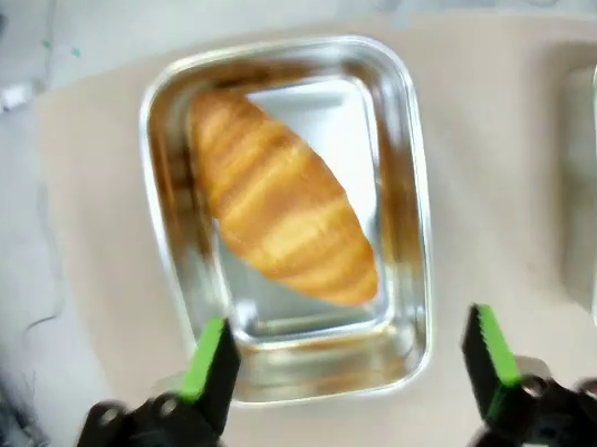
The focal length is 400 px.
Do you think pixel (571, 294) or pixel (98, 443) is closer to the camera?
Pixel (98, 443).
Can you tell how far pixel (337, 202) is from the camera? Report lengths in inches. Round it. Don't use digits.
Eight inches.
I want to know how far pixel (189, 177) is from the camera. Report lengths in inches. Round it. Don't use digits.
Nine inches.
